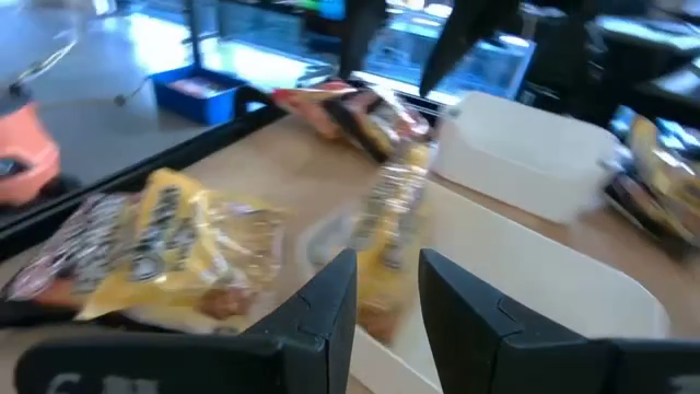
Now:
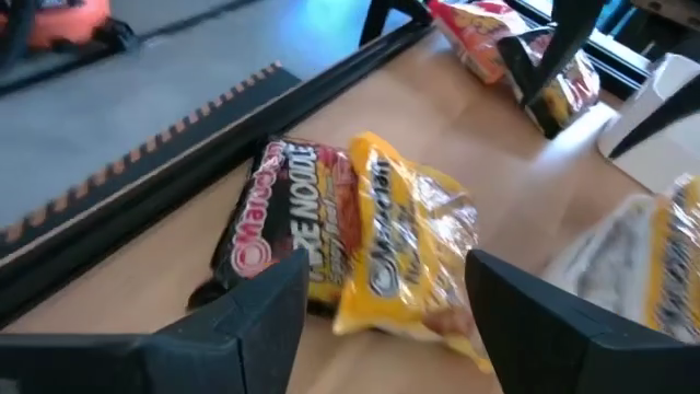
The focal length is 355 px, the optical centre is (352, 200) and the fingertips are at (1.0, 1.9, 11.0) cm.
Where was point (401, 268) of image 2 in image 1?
[166, 261]
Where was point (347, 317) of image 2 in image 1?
[97, 305]
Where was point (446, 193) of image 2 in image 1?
[248, 209]
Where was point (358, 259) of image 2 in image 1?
[122, 258]
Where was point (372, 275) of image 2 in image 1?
[132, 268]
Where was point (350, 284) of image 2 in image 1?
[109, 278]
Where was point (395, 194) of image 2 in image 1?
[180, 209]
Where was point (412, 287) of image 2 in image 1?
[175, 274]
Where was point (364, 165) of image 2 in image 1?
[153, 192]
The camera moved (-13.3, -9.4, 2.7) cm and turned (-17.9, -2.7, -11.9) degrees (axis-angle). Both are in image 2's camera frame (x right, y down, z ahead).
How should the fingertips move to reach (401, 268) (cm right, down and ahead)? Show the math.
In image 1: (166, 261)
Lens distortion: small
With the camera's turn undone = (166, 261) rotated by (17.9, 2.7, 11.9) degrees = (188, 112)
Parallax in x = 188 - 401 = -213 px
Pixels from centre = 188 - 352 = -164 px
Depth = (focal length * move right - pixels from centre * move ahead) / parallax = (355 * (-13.3) - (-164) * 2.7) / (-213) = (-4721.5 - (-442.8)) / (-213) = -4278.7 / (-213) = 20.1 cm
Right of the camera = (x - centre x) * depth / focal length = (401 - 352) * 20.1 / 355 = 2.8 cm
Down from the camera = (y - centre y) * depth / focal length = (268 - 200) * 20.1 / 355 = 3.9 cm
From the fingertips = (right, down, depth) - fingertips = (2.8, 3.9, 20.1) - (1.0, 1.9, 11.0) = (1.8, 2.0, 9.1) cm
If I closed now, would that point be between the fingertips? no
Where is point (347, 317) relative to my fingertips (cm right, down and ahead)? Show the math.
In image 1: (97, 305)
Lens distortion: small
With the camera's turn undone = (97, 305) rotated by (17.9, 2.7, 11.9) degrees = (122, 141)
Parallax in x = 122 - 347 = -225 px
Pixels from centre = 122 - 352 = -230 px
Depth = (focal length * move right - pixels from centre * move ahead) / parallax = (355 * (-13.3) - (-230) * 2.7) / (-225) = (-4721.5 - (-621)) / (-225) = -4100.5 / (-225) = 18.2 cm
Right of the camera = (x - centre x) * depth / focal length = (347 - 352) * 18.2 / 355 = -0.3 cm
Down from the camera = (y - centre y) * depth / focal length = (317 - 200) * 18.2 / 355 = 6.0 cm
From the fingertips = (right, down, depth) - fingertips = (-0.3, 6.0, 18.2) - (1.0, 1.9, 11.0) = (-1.3, 4.1, 7.2) cm
If I closed now, would that point be between the fingertips? no
